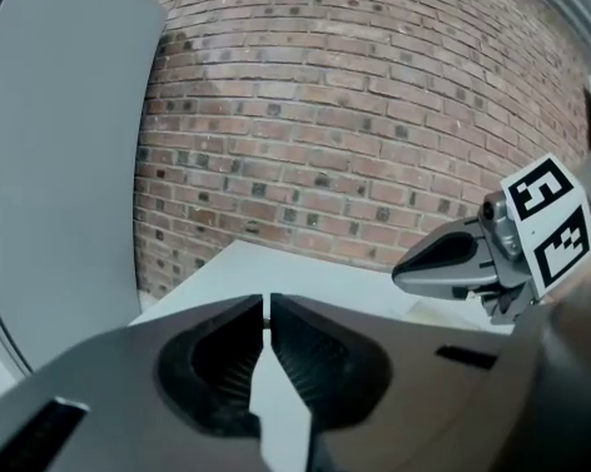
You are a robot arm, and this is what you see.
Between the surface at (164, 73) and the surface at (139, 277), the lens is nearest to the surface at (164, 73).
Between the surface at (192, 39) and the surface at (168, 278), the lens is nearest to the surface at (192, 39).
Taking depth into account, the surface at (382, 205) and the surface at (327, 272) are 241 mm apart.
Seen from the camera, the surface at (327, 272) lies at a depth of 518 mm.
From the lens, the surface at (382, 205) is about 522 mm away.
